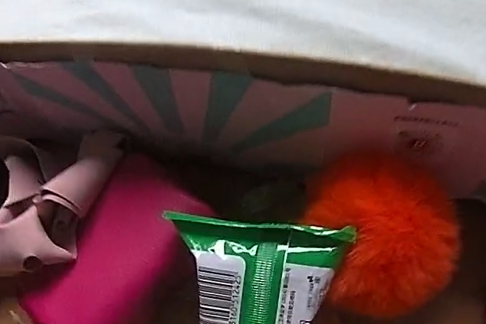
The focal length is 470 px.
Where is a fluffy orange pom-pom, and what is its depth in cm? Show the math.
Position in the image: (401, 258)
Opposite edges: (359, 151), (408, 312)
Apparent span = sqrt((408 - 359)^2 + (312 - 151)^2) = 168 px
Real span: about 6.9 cm
Distance = focal length * real span / apparent span = 470 * 6.9 / 168 = 19.3 cm
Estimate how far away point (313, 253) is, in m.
0.178
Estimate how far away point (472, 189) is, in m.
0.213
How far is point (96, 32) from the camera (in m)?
0.308
